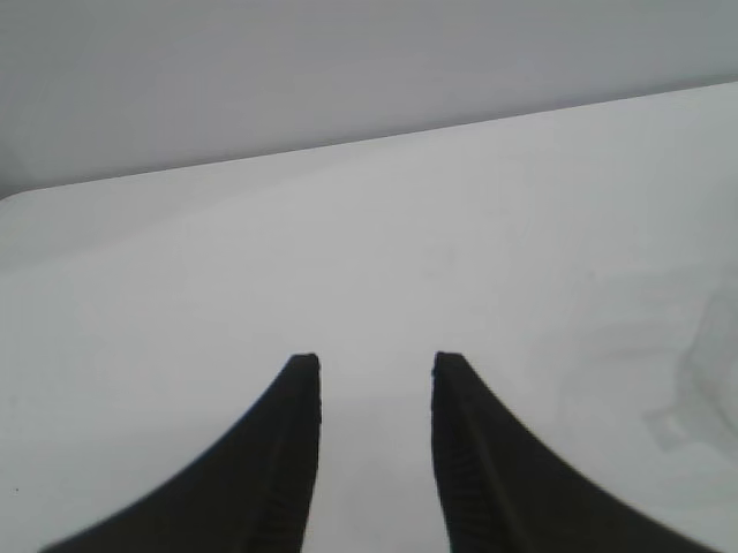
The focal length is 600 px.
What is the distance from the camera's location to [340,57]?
41.4 cm

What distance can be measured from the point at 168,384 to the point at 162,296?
67 mm

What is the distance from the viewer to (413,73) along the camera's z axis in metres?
0.426

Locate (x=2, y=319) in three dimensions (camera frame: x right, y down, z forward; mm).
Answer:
(-207, 32, 333)

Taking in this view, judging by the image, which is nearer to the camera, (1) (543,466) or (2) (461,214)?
(1) (543,466)

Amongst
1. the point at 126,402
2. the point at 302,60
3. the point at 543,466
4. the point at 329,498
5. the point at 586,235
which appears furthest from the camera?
the point at 302,60

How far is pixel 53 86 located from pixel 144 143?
6.7 cm

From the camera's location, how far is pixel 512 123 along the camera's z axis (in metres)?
0.447

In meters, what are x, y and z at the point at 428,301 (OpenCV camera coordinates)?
(0.027, 0.020, 0.307)

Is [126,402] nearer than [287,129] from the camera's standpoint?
Yes

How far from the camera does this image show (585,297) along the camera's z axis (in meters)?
0.296

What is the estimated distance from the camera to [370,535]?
0.214 m

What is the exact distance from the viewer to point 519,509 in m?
0.068

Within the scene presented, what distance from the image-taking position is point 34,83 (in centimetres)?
40.5

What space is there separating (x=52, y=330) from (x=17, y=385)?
3.7cm

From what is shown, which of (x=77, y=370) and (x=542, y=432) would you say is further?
(x=77, y=370)

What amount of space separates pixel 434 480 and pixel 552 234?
0.552 ft

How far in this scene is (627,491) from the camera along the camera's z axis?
0.710 ft

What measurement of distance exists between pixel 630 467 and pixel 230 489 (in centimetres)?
19.5

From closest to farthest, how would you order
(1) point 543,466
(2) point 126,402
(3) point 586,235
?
(1) point 543,466
(2) point 126,402
(3) point 586,235

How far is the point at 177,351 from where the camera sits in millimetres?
298

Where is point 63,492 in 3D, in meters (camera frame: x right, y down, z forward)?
(-0.126, 0.093, 0.243)

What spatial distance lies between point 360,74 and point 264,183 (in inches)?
4.06
